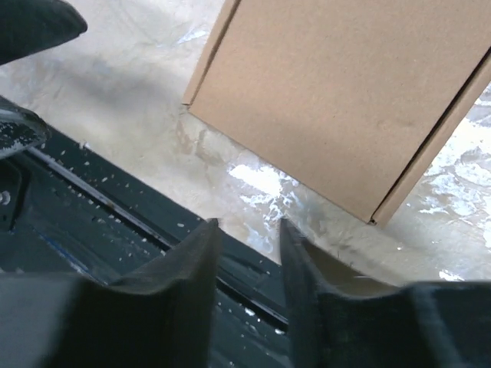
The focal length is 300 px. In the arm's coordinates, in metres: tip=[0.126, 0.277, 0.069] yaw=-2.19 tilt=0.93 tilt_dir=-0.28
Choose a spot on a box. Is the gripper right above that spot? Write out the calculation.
Box: at (347, 92)
Spot straight below the gripper: (284, 214)
Gap right in the picture ≈ 0.047 m
Gap up in the picture ≈ 0.058 m
Picture right, in the arm's axes = (cos(yaw), sin(yaw)) = (cos(-2.19), sin(-2.19)) = (-0.580, -0.814)
Picture up, in the arm's axes = (-sin(yaw), cos(yaw)) = (0.814, -0.580)
Move = gap right × picture right + gap up × picture up = 0.047 × (-0.580, -0.814) + 0.058 × (0.814, -0.580) = (0.020, -0.072) m
New position = tip + move = (0.126, 0.277) + (0.020, -0.072) = (0.146, 0.205) m
Distance to move = √(0.020² + (-0.072)²) = 0.075 m
Lined up (within 0.02 m)? 0.075 ≥ 0.02, so no
